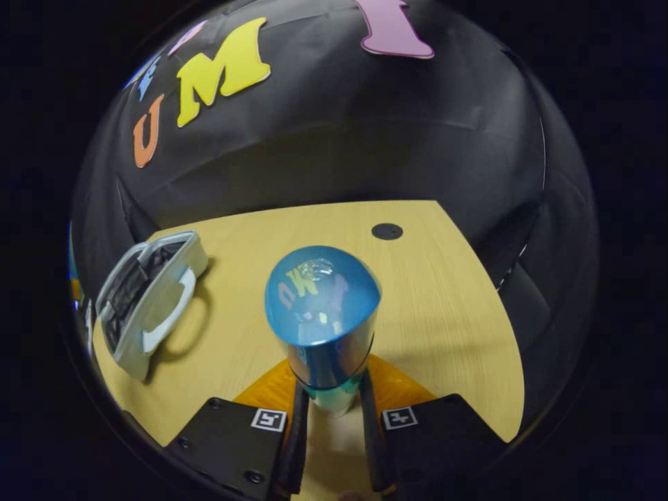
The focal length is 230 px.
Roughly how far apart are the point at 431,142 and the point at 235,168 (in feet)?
1.658

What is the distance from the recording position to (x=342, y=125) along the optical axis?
0.461 m

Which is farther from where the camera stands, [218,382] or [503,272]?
[503,272]

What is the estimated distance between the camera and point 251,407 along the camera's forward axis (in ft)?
0.229

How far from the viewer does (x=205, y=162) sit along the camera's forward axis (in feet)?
1.781

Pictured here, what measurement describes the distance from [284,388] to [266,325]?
7.18 inches

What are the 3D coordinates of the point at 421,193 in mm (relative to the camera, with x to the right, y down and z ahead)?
(223, -169, 545)

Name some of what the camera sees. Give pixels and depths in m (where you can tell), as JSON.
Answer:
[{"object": "blue bottle", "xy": [322, 313], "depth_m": 0.063}, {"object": "table", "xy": [444, 299]}, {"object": "suitcase", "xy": [155, 307], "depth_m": 0.239}]

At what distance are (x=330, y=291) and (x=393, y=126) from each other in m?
0.525

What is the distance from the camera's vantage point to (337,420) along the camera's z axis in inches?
5.93

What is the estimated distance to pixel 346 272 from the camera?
0.073 m

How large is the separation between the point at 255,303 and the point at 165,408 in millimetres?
224

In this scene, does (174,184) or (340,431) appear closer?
(340,431)

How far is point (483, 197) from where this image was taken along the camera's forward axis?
1.683 ft

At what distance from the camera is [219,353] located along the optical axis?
0.230 m

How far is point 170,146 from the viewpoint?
1.580ft

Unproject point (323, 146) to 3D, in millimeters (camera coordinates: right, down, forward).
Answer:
(-22, -287, 503)

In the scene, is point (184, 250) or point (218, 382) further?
point (184, 250)
